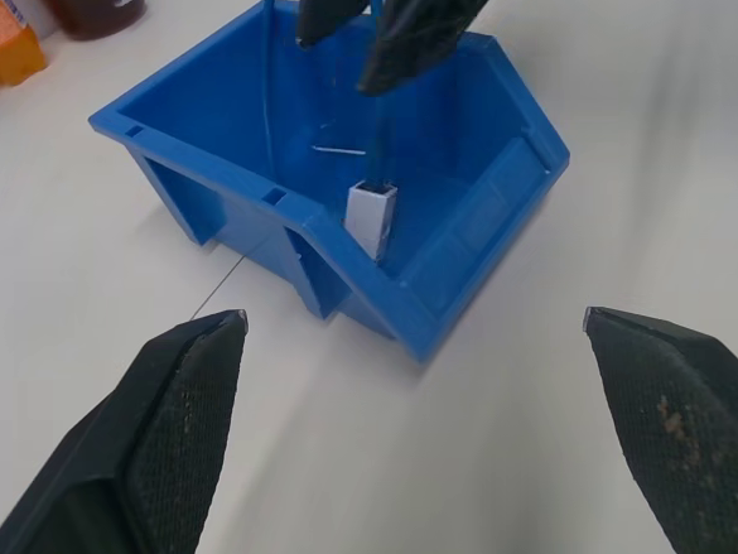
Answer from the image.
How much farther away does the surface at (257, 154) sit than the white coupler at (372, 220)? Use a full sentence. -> From the viewpoint, the surface at (257, 154) is farther than the white coupler at (372, 220) by approximately 0.08 m.
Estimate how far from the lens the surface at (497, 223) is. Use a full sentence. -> The z-distance from the camera to the surface at (497, 223) is 0.21 m.
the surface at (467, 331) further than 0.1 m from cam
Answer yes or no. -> Yes
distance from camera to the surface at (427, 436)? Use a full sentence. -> The camera sees the surface at (427, 436) at a depth of 0.21 m.
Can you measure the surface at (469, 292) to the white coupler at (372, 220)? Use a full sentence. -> The surface at (469, 292) and the white coupler at (372, 220) are 0.05 m apart.
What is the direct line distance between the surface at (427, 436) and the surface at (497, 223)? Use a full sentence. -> In the real scene, the surface at (427, 436) and the surface at (497, 223) are separated by 0.10 m, point to point.
